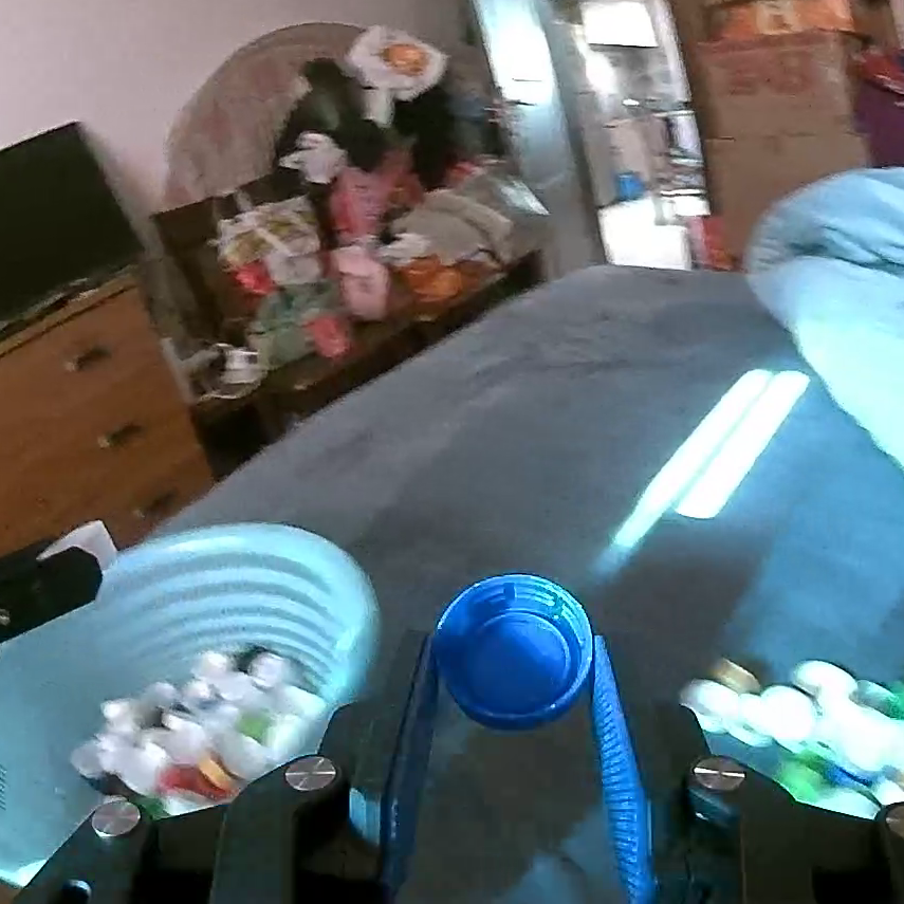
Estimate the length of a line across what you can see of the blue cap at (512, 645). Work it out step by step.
Physical span ≈ 2.9 cm
Edges: (490, 577), (539, 724)
Span in the image = √((539 − 490)² + (724 − 577)²) = 155 px
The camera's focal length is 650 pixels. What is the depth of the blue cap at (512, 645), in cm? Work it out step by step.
Distance = focal length × physical span / span in the image = 650 × 2.9 / 155 = 12.2 cm
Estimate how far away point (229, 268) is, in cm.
156.0
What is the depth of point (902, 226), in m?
0.717
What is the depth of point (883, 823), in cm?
6.4
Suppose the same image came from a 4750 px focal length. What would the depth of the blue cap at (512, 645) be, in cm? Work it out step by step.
Distance = focal length × physical span / span in the image = 4750 × 2.9 / 155 = 88.9 cm
